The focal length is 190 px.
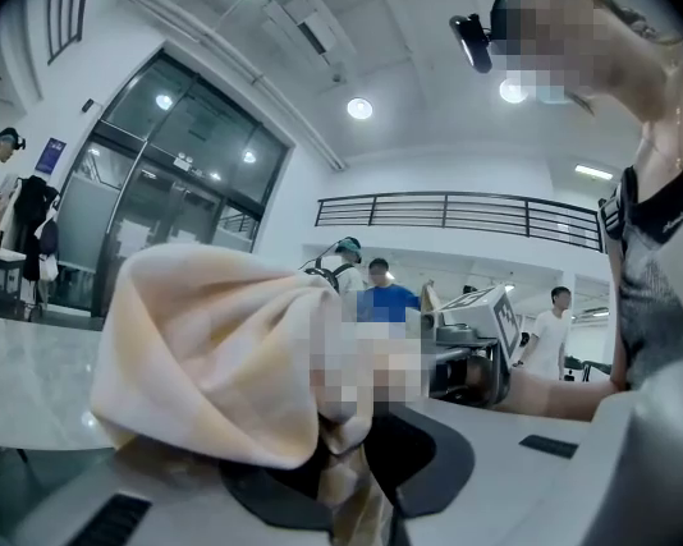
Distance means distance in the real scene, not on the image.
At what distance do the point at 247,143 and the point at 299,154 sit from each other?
4.023ft

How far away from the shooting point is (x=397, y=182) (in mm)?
3947

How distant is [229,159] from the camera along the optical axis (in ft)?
10.315

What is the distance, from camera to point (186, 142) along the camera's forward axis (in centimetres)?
241.4

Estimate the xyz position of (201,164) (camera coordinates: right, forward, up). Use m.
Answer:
(-2.398, 2.720, 1.941)

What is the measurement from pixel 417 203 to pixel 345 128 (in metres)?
2.334

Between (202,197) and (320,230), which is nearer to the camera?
(202,197)

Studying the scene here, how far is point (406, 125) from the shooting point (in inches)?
135.20

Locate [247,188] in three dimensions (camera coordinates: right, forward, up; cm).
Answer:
(-189.6, 359.4, 175.2)

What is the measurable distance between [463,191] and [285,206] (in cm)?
359.5

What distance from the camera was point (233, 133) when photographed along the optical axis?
10.100 ft

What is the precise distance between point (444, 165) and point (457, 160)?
0.299 metres

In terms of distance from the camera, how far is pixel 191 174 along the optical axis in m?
2.531

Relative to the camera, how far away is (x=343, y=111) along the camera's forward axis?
3429mm

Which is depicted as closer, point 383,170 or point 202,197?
point 202,197

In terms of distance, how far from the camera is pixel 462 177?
327.4 centimetres
